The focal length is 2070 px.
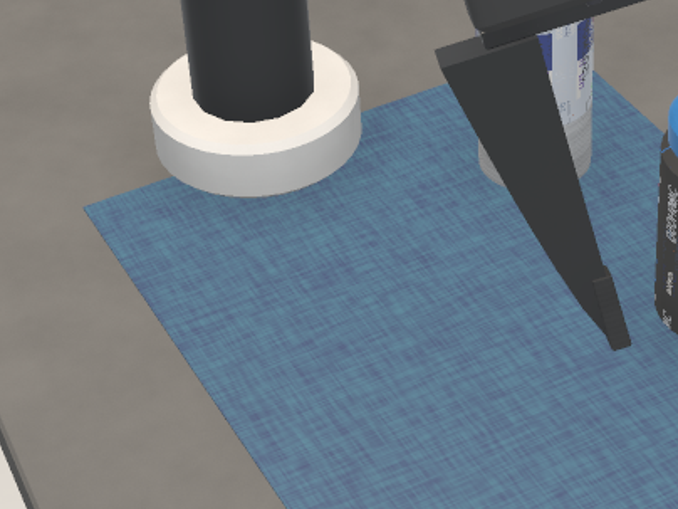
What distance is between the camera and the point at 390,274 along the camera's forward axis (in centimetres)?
103.8

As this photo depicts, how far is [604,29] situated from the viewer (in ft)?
3.94

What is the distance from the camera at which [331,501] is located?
0.92 meters

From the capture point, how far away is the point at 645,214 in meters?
1.06

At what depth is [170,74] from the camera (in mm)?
1127

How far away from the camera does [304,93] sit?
3.596 ft

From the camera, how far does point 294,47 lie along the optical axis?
1.07 meters

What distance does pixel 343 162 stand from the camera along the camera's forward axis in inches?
43.50

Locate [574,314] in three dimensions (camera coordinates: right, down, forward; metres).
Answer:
(0.115, 0.029, 1.006)

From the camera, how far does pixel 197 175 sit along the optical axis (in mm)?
1091

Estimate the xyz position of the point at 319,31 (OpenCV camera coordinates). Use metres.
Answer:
(-0.011, -0.132, 1.218)
